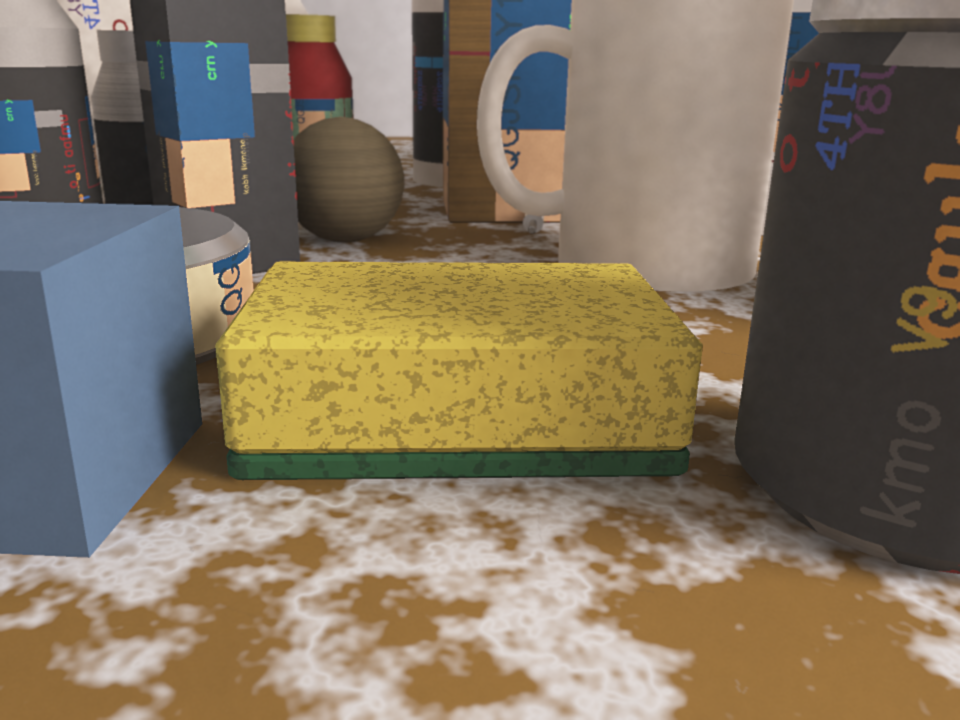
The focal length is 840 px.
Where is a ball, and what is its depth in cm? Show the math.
Position in the image: (346, 179)
Endpoints: (346, 117), (353, 241)
Span in the image = √((353 - 346)² + (241 - 117)²) = 124 px
True span ≈ 5.4 cm
Distance from the camera = focal length × true span / span in the image = 840 × 5.4 / 124 = 36.6 cm
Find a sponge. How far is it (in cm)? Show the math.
Position in the image: (456, 373)
Endpoints: (218, 371), (699, 371)
Span in the image = 699 - 218 = 481 px
True span ≈ 10.0 cm
Distance from the camera = focal length × true span / span in the image = 840 × 10.0 / 481 = 17.5 cm
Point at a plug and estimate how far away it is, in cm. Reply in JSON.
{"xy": [533, 223], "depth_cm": 41.2}
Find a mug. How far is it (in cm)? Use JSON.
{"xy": [656, 134], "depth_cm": 31.0}
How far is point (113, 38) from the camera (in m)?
0.362
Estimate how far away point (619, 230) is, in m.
0.328
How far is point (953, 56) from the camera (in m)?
0.127
